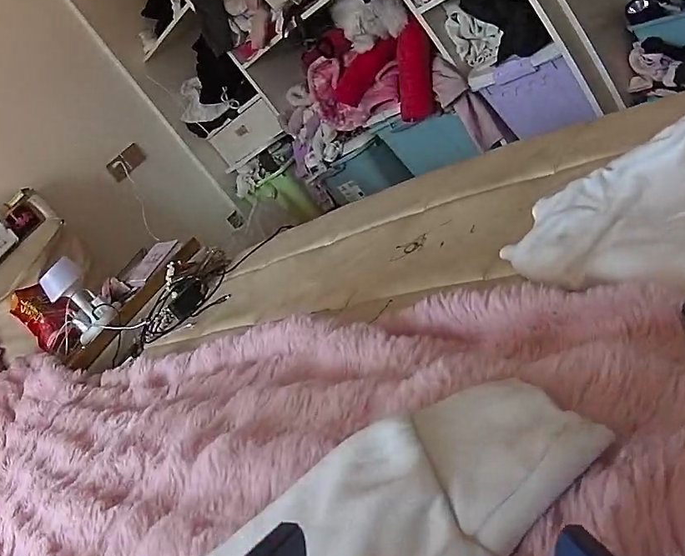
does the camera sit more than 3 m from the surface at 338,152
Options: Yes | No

No

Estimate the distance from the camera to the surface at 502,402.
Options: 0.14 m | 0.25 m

0.25 m

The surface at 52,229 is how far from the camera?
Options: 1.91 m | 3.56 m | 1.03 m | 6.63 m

1.91 m

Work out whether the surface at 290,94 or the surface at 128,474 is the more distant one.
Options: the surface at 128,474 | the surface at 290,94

the surface at 290,94

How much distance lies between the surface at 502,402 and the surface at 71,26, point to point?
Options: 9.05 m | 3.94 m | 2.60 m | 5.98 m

2.60 m

